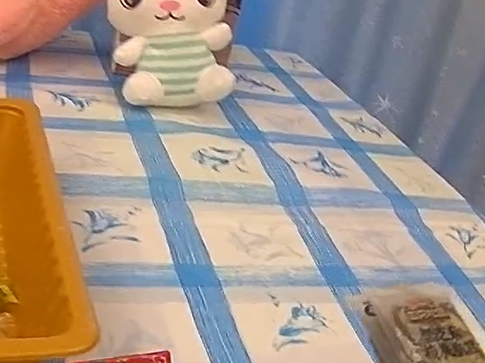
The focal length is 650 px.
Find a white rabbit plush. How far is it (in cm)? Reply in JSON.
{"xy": [166, 5], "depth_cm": 60.6}
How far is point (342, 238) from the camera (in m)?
0.53
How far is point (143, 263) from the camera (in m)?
0.45
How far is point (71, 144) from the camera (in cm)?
56.8
